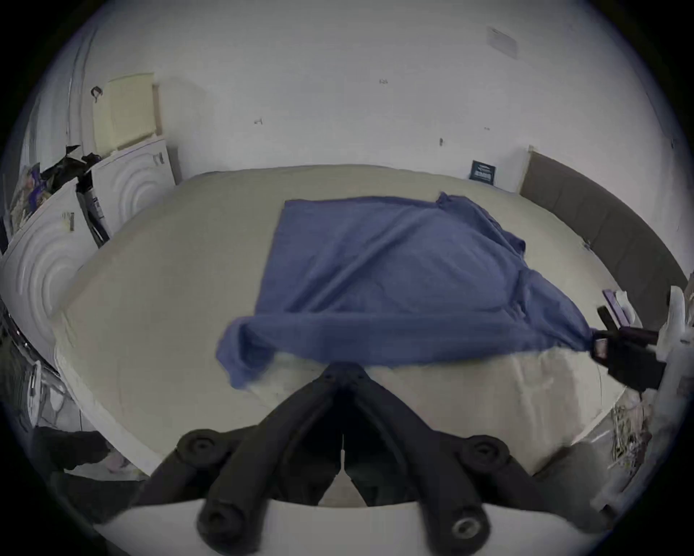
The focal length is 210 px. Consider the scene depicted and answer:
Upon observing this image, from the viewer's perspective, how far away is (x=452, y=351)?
214 millimetres

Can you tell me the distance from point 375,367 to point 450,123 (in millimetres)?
1185

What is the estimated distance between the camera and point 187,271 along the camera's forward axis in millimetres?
308

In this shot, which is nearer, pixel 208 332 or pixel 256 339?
pixel 256 339

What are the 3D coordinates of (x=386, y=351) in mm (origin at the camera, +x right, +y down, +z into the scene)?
(43, 80, 216)

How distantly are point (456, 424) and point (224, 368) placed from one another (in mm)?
258

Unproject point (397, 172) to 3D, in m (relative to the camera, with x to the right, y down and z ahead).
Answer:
(0.229, -0.488, 0.847)

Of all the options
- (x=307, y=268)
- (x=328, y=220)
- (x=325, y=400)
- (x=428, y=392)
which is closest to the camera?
(x=325, y=400)

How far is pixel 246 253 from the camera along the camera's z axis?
1.138 feet

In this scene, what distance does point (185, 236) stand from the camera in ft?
1.30

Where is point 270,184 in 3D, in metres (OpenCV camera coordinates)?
(-0.281, -0.348, 0.670)

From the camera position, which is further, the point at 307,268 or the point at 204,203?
the point at 204,203

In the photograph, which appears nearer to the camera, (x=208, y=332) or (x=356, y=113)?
(x=208, y=332)

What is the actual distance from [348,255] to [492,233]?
0.36m

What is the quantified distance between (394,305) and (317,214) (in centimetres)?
28.8

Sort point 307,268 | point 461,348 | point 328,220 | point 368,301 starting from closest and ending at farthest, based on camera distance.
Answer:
point 461,348 → point 368,301 → point 307,268 → point 328,220

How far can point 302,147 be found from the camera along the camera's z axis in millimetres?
909

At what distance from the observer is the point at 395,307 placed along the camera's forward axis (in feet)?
0.87

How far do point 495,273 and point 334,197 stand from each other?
1.460ft

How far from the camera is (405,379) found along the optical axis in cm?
19.8

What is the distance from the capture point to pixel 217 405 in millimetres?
162

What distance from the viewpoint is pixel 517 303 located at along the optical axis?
263 mm

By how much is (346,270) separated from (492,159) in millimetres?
1228
